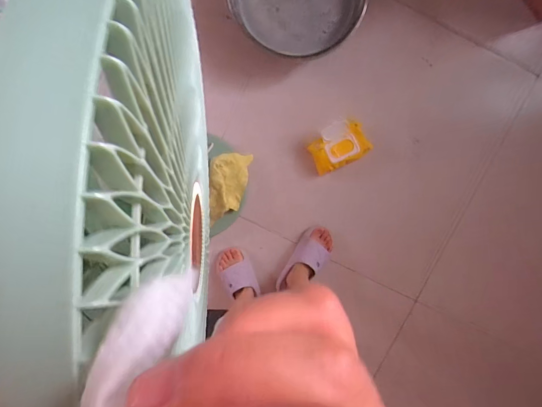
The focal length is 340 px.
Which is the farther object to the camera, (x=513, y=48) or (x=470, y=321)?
(x=470, y=321)

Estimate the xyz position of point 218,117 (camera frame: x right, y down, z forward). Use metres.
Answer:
(-0.162, -0.267, 1.059)

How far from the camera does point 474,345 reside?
4.764 feet

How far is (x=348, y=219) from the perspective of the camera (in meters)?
1.335

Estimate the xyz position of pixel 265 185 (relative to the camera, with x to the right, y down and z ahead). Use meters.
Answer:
(-0.016, -0.056, 1.069)

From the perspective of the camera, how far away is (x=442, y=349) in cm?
155.8

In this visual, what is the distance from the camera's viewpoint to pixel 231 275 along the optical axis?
105.7 centimetres

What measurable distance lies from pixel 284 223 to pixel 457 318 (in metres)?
0.891

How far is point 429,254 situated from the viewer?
1.089m

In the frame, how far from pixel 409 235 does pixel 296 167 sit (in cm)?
45.9

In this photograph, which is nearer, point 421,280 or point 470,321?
point 421,280

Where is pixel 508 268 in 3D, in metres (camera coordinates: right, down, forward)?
(0.767, 0.210, 1.099)

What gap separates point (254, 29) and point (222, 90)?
0.632 ft

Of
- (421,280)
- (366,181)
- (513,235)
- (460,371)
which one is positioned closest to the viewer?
(513,235)

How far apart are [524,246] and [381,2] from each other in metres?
0.770

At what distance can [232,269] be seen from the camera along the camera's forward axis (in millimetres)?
1060

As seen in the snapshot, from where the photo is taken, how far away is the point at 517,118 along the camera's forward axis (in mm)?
1058

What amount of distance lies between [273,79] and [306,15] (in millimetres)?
203

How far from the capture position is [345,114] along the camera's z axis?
96.8 centimetres

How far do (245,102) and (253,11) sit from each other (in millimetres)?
248

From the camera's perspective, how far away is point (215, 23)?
3.150 feet

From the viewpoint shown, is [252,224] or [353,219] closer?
[252,224]

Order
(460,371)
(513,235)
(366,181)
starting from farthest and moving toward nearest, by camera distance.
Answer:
1. (460,371)
2. (366,181)
3. (513,235)
